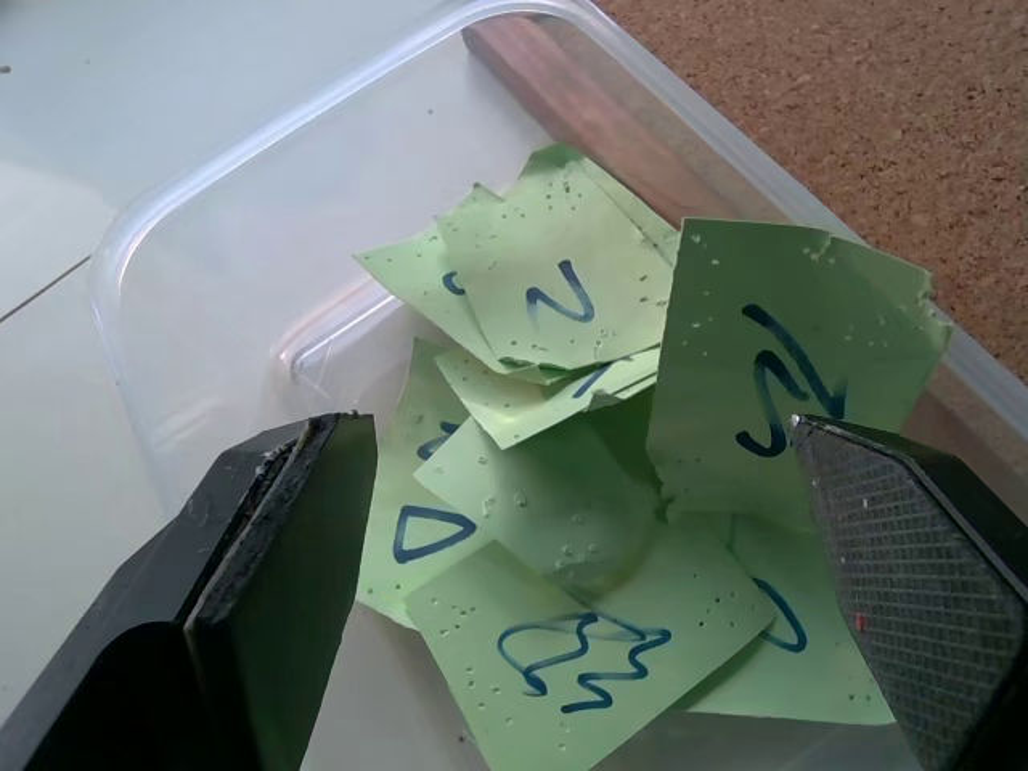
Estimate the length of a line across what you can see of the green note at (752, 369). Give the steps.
True size ~ 4.4 cm
Edge pixels: (662, 355), (918, 396)
Size in pixels = sqrt((918 - 662)**2 + (396 - 355)**2) = 259 px
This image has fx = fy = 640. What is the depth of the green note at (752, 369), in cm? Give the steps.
Distance = focal length * true size / size in pixels = 640 * 4.4 / 259 = 10.9 cm
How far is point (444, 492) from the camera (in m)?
0.147
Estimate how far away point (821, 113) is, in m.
0.191
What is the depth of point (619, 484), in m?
0.144
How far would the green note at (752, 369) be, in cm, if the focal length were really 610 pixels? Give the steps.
Distance = focal length * true size / size in pixels = 610 * 4.4 / 259 = 10.4 cm
